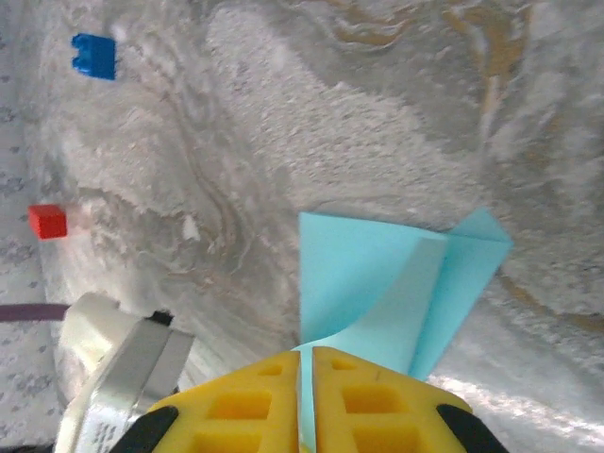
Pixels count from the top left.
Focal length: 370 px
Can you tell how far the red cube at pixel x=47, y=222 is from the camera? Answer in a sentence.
The distance from the camera to the red cube at pixel x=47, y=222 is 45.7 cm.
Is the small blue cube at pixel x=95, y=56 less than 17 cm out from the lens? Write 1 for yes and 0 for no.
0
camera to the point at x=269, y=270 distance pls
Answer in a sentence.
The point at x=269, y=270 sits 19.2 cm from the camera.
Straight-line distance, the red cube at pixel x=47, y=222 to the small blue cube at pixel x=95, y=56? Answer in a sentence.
The actual distance between the red cube at pixel x=47, y=222 and the small blue cube at pixel x=95, y=56 is close to 26.1 cm.
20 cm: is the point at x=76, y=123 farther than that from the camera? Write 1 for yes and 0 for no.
1
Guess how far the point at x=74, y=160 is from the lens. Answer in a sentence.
The point at x=74, y=160 lies at roughly 41.9 cm from the camera.
